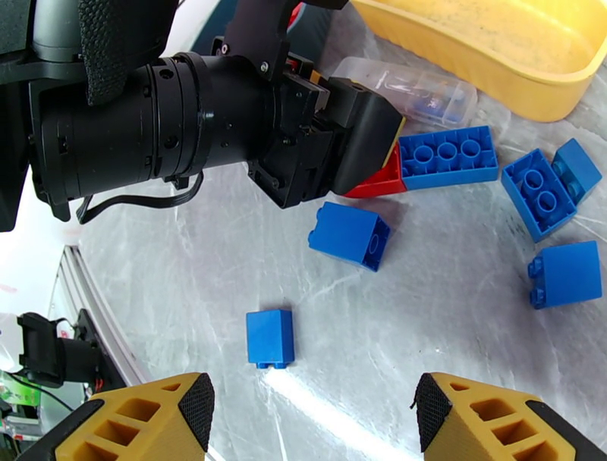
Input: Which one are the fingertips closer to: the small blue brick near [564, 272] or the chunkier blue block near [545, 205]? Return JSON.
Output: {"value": "small blue brick"}
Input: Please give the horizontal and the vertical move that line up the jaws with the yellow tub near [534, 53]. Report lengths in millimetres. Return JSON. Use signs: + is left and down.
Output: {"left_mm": -187, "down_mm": -136}
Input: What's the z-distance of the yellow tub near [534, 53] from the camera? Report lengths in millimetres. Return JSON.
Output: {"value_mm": 182}
